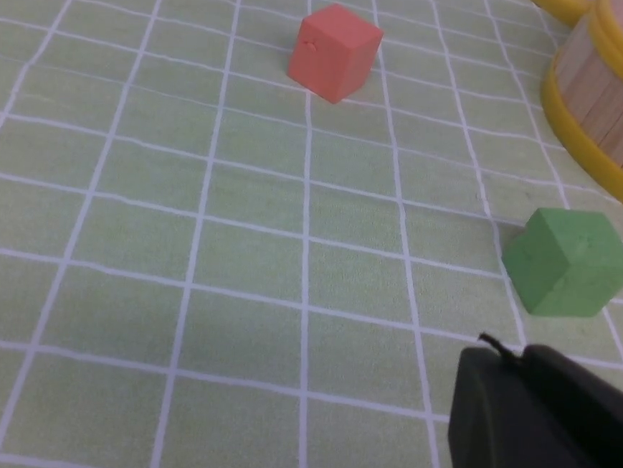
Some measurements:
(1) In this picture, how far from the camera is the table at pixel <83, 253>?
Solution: 23.7 cm
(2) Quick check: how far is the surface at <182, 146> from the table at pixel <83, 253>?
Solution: 7.9 cm
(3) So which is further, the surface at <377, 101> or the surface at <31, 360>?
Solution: The surface at <377, 101>
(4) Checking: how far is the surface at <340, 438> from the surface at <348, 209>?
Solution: 11.3 cm
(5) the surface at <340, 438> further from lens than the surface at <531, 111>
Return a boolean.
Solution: False
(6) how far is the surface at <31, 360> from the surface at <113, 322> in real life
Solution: 3.0 cm
